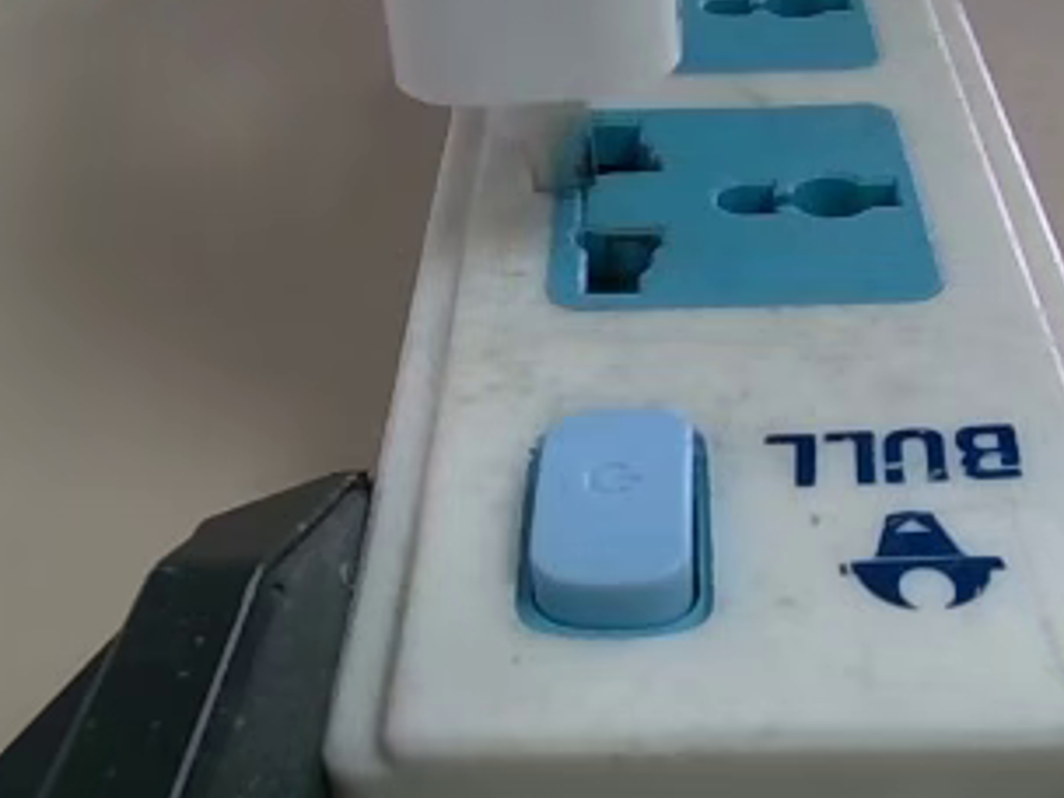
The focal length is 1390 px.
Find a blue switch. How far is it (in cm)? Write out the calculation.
Pixel: (614, 519)
Endpoints: (530, 521), (701, 521)
Size in the image = 701 - 530 = 171 px
True size: about 1.1 cm
Distance = focal length * true size / size in the image = 1390 * 1.1 / 171 = 8.9 cm
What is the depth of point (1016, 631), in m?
0.087
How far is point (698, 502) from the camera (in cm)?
9.6
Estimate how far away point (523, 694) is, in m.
0.084
